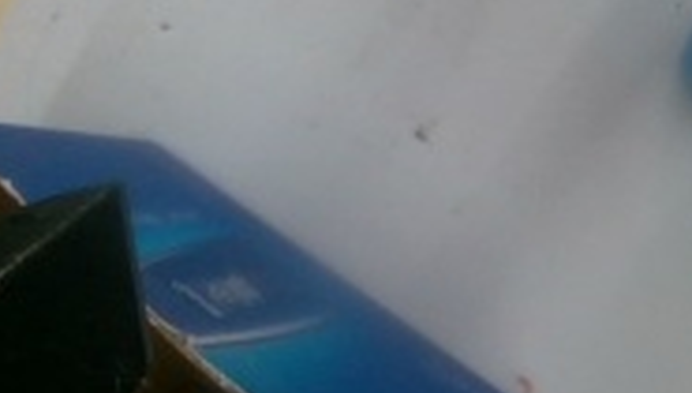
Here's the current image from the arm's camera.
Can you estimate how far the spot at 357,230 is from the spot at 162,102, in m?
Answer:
Somewhere around 0.130 m.
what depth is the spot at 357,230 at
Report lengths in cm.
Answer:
I'd say 42.5 cm.
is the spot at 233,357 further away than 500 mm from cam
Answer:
No
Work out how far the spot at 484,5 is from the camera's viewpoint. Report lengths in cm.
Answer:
That's 39.8 cm.
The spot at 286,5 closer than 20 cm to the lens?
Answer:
No
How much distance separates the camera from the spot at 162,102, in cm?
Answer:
That's 46.1 cm.
